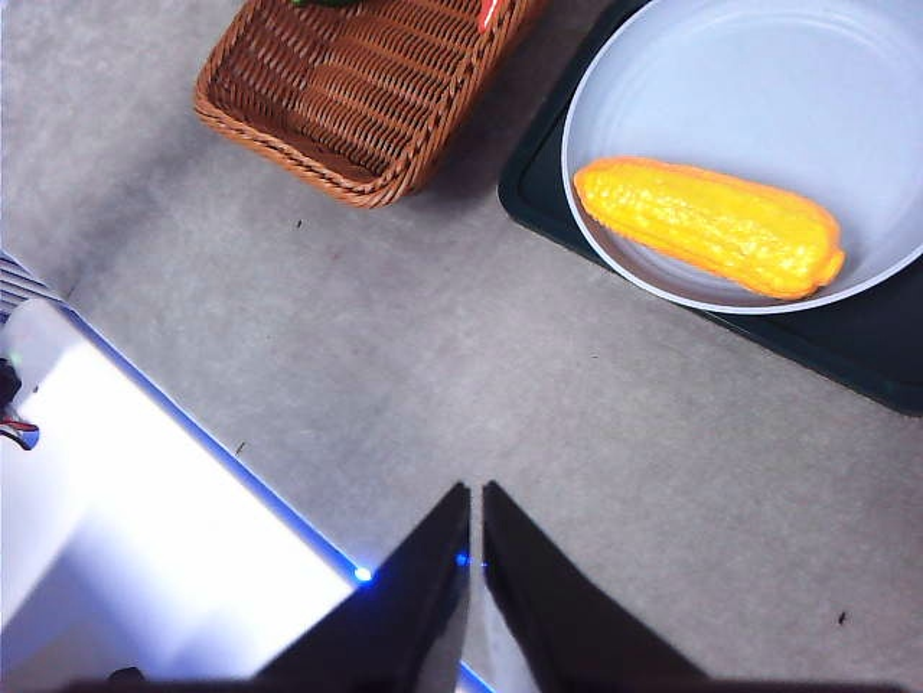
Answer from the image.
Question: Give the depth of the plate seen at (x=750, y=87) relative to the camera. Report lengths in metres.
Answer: 0.360

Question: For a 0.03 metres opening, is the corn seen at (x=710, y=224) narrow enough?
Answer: no

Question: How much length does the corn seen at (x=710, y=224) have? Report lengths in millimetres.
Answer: 139

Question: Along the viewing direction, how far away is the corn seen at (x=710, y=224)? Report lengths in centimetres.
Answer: 31.1

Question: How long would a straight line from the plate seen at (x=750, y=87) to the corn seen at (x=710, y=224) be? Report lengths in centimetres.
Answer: 10.6

